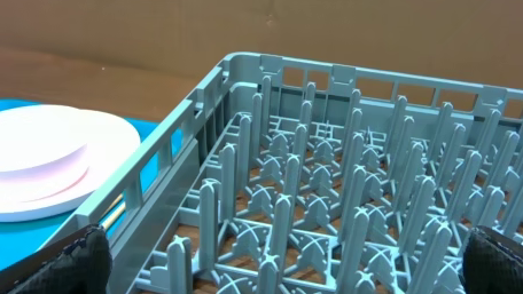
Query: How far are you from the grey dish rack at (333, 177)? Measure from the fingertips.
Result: About 312 mm straight-line.
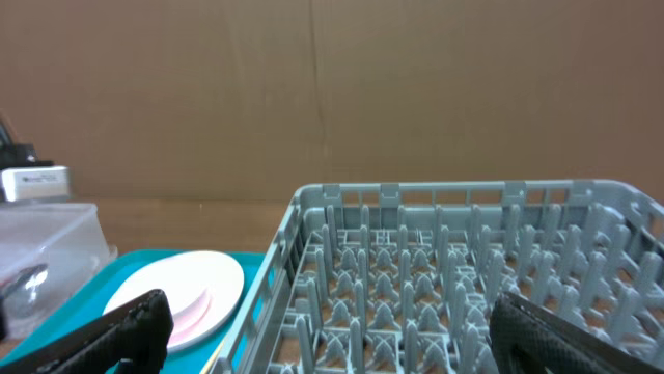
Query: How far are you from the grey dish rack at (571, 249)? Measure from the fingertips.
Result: About 445 mm straight-line.
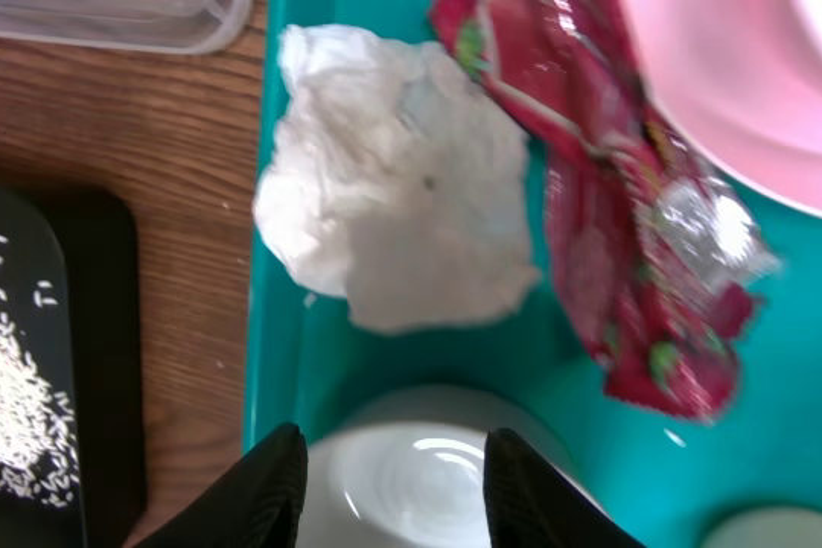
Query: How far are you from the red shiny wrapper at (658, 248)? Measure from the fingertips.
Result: About 74 mm straight-line.
